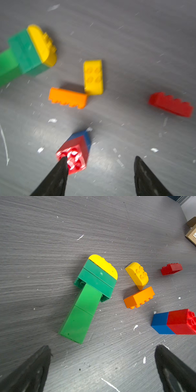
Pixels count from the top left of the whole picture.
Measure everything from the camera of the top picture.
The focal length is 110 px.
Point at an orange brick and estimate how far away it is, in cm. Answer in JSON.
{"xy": [68, 97], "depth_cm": 18.6}
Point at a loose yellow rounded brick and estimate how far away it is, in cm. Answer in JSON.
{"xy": [93, 76], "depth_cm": 19.6}
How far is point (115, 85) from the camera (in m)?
0.217
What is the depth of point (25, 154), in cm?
21.8
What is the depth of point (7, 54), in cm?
18.7
